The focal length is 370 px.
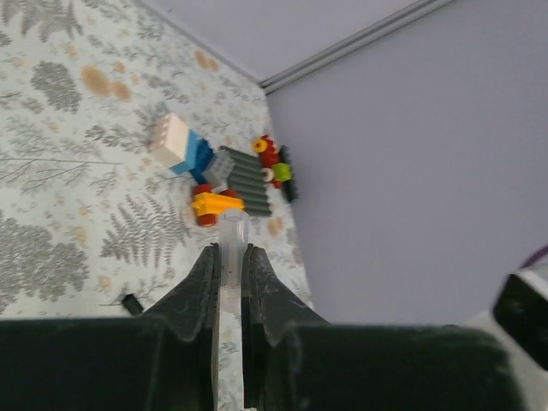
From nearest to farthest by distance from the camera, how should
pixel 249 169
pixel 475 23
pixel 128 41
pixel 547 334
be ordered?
1. pixel 547 334
2. pixel 128 41
3. pixel 249 169
4. pixel 475 23

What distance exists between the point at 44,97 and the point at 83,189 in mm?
107

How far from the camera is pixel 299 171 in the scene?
92.2cm

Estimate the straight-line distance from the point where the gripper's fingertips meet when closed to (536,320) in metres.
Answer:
0.17

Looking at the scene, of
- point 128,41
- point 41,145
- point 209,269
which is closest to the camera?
point 209,269

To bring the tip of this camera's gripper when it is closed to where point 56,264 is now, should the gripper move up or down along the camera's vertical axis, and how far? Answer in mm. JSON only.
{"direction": "down", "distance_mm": 36}

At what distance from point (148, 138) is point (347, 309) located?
582mm

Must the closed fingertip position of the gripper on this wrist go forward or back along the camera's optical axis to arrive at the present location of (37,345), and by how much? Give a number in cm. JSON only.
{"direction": "back", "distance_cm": 11.8}

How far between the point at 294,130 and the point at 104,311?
2.234 feet

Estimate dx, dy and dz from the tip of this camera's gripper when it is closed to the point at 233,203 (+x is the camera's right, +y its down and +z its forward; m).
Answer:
(-0.051, -0.024, 0.445)

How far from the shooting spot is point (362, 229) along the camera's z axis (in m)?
0.84

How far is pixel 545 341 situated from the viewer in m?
0.20

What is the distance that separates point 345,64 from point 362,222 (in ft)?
1.23

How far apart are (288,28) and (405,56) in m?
0.26

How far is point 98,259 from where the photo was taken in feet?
1.24

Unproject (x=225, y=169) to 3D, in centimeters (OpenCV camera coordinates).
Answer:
(-7.8, -5.6, 58.3)

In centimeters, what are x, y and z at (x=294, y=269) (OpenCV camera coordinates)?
(4.1, 13.5, 78.7)

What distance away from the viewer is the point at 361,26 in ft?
2.74

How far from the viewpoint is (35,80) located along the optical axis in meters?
0.37

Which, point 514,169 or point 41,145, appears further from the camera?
point 514,169

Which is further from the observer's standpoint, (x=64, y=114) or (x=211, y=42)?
(x=211, y=42)

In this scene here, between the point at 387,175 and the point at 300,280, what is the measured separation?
11.72 inches

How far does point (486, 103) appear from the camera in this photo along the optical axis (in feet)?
2.47

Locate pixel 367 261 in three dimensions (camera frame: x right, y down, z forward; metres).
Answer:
(0.204, 0.124, 0.831)

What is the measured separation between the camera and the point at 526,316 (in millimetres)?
210

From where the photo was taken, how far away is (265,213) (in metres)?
0.73

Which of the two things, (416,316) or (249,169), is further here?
(416,316)
